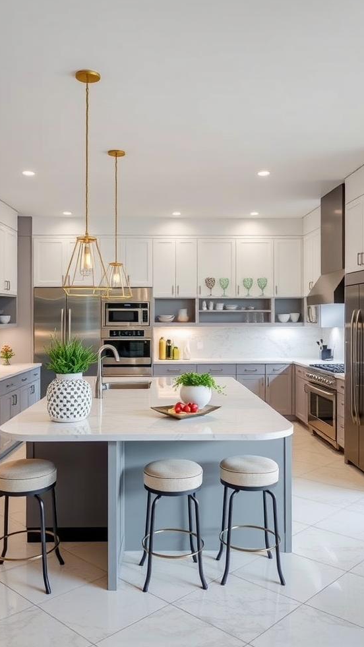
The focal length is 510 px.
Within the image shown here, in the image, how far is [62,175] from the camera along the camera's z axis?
192 inches

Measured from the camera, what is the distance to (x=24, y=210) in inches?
253

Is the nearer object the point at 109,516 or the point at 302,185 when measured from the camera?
the point at 109,516

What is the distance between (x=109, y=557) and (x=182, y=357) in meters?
4.64

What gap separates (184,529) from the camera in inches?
121

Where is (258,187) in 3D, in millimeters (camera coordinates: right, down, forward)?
(812, -1436, 5347)

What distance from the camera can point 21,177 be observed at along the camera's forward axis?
4939 mm

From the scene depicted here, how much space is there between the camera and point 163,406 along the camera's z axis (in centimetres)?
330

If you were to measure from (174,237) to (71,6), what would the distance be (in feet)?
15.2

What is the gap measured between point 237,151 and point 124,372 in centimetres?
351

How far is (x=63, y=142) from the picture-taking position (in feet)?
13.0

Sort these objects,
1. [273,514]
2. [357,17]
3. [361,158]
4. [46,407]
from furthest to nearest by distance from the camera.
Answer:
[361,158] > [46,407] > [273,514] > [357,17]

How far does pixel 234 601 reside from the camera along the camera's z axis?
254cm

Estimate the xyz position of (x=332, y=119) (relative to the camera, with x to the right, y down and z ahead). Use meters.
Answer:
(1.05, -1.42, 3.53)

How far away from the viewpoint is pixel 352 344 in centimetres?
464

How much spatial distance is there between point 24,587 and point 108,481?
2.36ft

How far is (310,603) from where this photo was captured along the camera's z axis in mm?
2527

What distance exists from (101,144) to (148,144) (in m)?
0.37

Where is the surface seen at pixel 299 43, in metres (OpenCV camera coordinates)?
(0.60, -1.43, 2.58)

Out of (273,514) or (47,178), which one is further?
(47,178)

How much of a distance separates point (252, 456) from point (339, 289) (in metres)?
2.78

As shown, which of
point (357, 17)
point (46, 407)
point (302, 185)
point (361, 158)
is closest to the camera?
point (357, 17)
